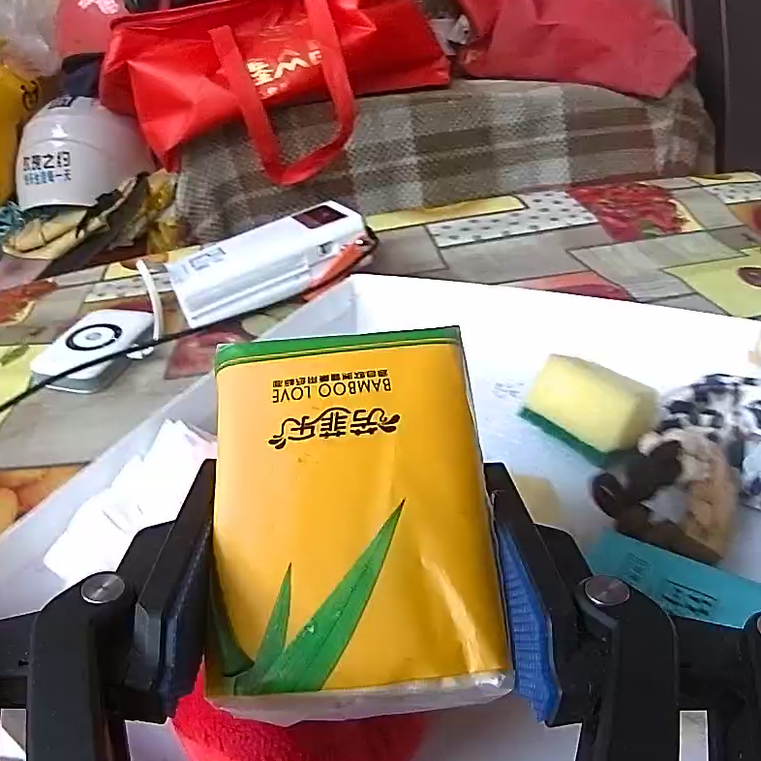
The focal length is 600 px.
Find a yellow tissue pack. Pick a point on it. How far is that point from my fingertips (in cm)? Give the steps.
Where the fingertips would meet: at (349, 492), depth ≈ 13.1 cm
Yellow tissue pack: at (350, 516), depth ≈ 9.4 cm
Forward = object depth − fingertip depth = 9.4 − 13.1 = -3.7 cm
Right of the fingertips ≈ 0.0 cm
Down from the fingertips ≈ -0.6 cm
Straight-line distance = √(forward² + right² + down²) = √((-3.7)² + 0.0² + (-0.6)²) = 3.7 cm
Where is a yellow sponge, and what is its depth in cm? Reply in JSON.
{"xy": [592, 395], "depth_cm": 21.2}
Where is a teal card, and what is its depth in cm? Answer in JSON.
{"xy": [679, 589], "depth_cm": 14.1}
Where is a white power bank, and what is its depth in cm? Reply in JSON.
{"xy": [272, 269], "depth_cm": 42.5}
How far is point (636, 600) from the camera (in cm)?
7.2
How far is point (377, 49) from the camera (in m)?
0.639
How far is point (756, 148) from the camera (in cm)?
72.7
